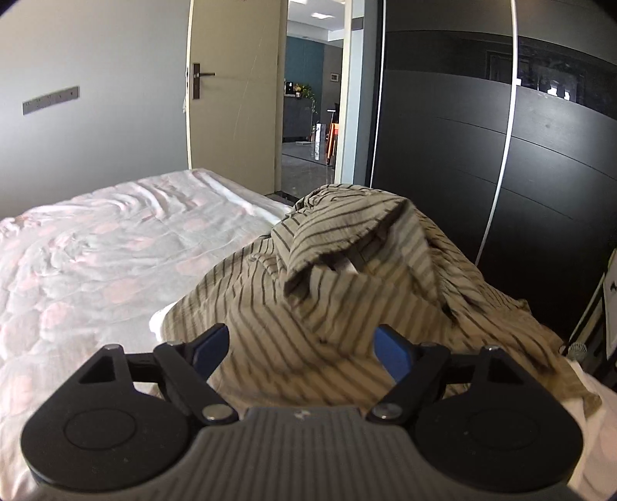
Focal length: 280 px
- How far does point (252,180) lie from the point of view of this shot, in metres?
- around 2.242 m
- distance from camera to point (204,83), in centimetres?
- around 160.5 cm
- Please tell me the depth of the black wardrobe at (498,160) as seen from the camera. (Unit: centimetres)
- around 105.0 cm
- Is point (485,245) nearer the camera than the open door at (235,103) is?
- yes
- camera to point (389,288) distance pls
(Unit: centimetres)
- around 22.3 cm
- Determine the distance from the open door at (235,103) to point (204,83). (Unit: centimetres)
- around 29.6 cm
